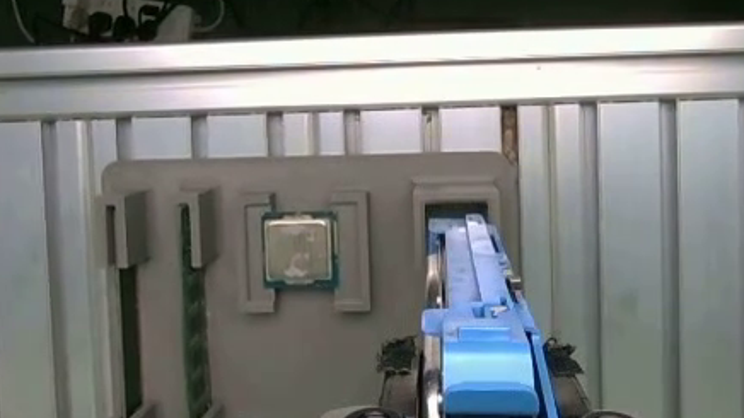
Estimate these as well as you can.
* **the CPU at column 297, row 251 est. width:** 3.6 cm
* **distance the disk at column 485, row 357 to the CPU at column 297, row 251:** 21.5 cm
